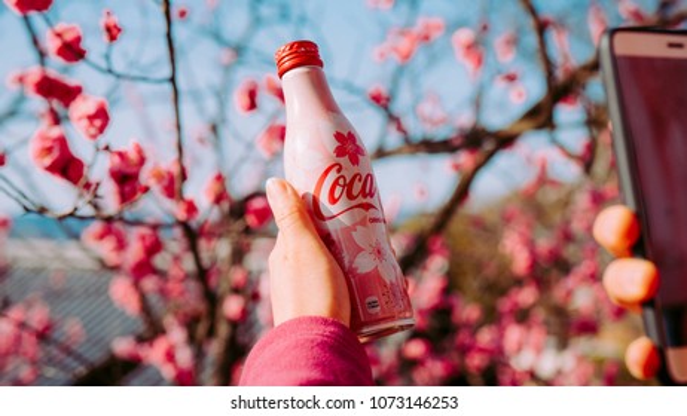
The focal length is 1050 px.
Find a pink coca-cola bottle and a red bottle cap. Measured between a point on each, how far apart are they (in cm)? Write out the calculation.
Pink coca-cola bottle: pixel (341, 195), depth ≈ 64.4 cm
Red bottle cap: pixel (296, 55), depth ≈ 64.9 cm
Difference across the image ≈ 9.1 cm
Depth difference = 64.9 - 64.4 = 0.5 cm
Total distance = √(difference across the image² + depth difference²) = √(9.1² + 0.5²) = 9.1 cm
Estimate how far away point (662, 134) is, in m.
0.615
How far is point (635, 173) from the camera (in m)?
0.594
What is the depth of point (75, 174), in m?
0.799
